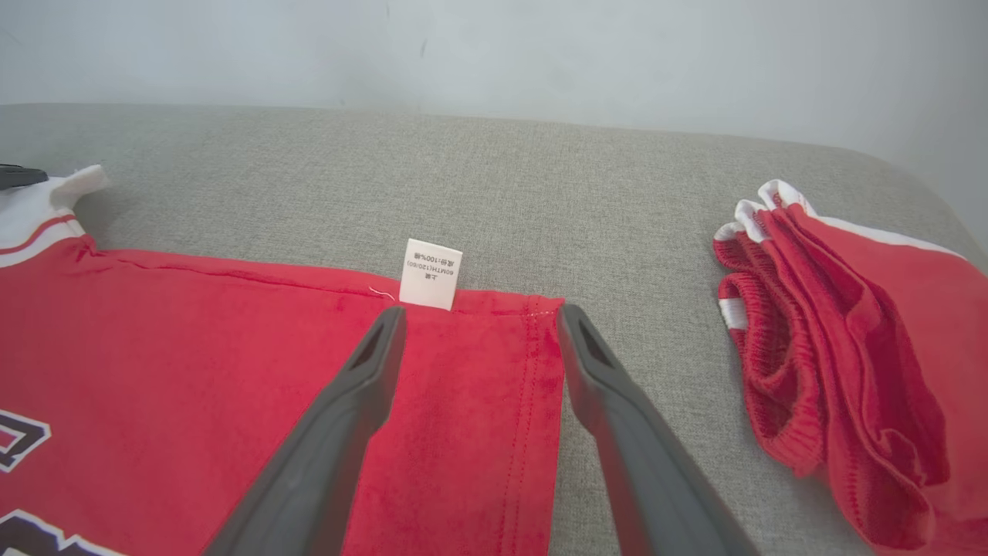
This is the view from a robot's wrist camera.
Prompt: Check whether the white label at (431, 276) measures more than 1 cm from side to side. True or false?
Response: true

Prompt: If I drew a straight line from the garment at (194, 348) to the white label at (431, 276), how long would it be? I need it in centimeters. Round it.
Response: 12 cm

